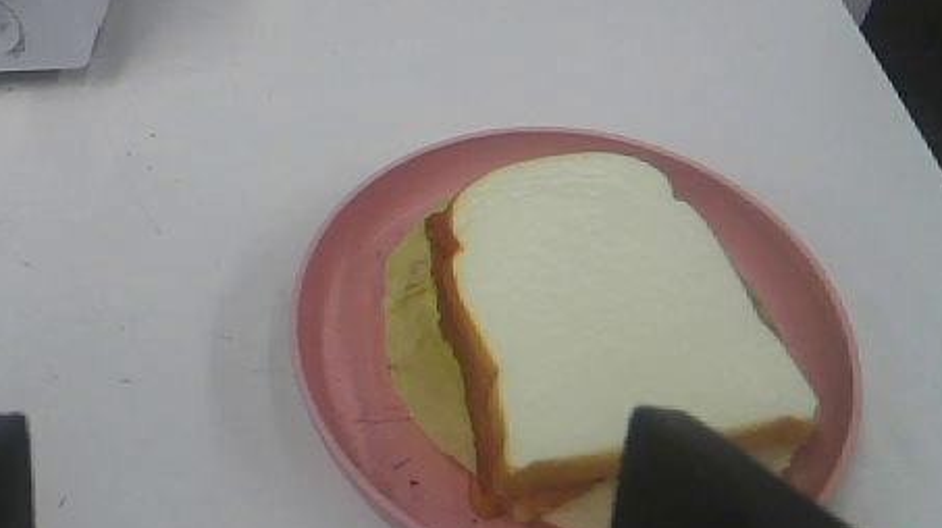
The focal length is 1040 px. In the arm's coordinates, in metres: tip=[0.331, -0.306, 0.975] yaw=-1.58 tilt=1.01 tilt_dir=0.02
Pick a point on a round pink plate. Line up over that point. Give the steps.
Round pink plate: pixel (346, 360)
Going straight down, the gripper lands: below the picture
Gap right in the picture ≈ 0.006 m
Gap up in the picture ≈ 0.157 m
Picture right, in the arm's axes = (cos(yaw), sin(yaw)) = (cos(-1.58), sin(-1.58)) = (-0.009, -1.000)
Picture up, in the arm's axes = (-sin(yaw), cos(yaw)) = (1.000, -0.009)
Move = gap right * picture right + gap up * picture up = 0.006 * (-0.009, -1.000) + 0.157 * (1.000, -0.009) = (0.157, -0.007) m
Target = tip + move = (0.331, -0.306) + (0.157, -0.007) = (0.488, -0.313) m
Distance to move = sqrt(0.157^2 + (-0.007)^2) = 0.157 m
Lined up to begin with (within 0.02 m)? 0.157 >= 0.02, so no
